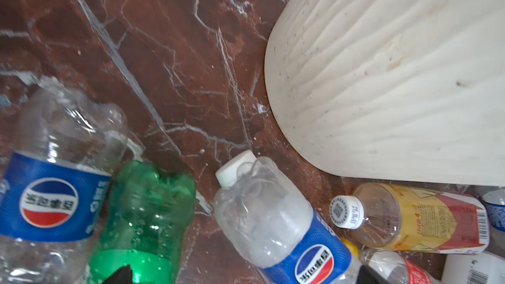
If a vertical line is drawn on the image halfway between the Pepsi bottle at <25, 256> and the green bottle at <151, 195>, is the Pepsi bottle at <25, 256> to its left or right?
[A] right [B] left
[B]
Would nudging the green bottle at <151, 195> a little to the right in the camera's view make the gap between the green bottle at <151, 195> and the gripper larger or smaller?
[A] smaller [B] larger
[A]
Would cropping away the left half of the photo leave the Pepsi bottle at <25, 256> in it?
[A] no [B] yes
[A]
